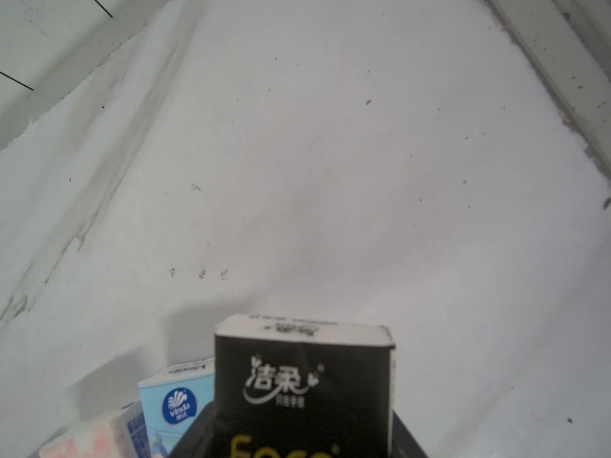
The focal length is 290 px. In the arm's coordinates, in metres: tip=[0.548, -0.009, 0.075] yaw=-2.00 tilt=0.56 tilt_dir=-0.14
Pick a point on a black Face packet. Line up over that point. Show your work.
Black Face packet: pixel (301, 395)
Going straight down, the gripper lands at: (299, 416)
Gap right in the picture ≈ 0.006 m
Gap up in the picture ≈ 0.017 m
Picture right, in the arm's axes = (cos(yaw), sin(yaw)) = (cos(-2.00), sin(-2.00)) = (-0.416, -0.909)
Picture up, in the arm's axes = (-sin(yaw), cos(yaw)) = (0.909, -0.416)
Move = gap right · picture right + gap up · picture up = 0.006 · (-0.416, -0.909) + 0.017 · (0.909, -0.416) = (0.013, -0.013) m
New position = tip + move = (0.548, -0.009) + (0.013, -0.013) = (0.561, -0.022) m
Distance to move = √(0.013² + (-0.013)²) = 0.018 m
Already lined up (within 0.02 m)? 0.018 < 0.02, so yes
